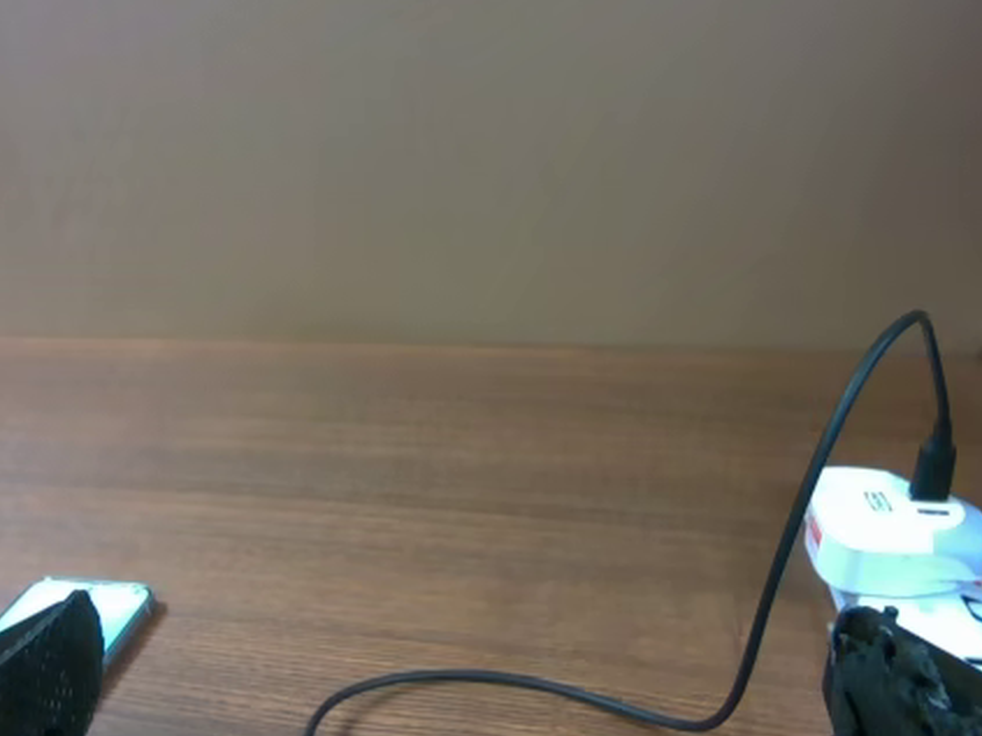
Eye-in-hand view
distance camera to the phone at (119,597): 36.6 cm.
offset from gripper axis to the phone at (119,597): Left by 17.1 cm, then down by 18.4 cm.
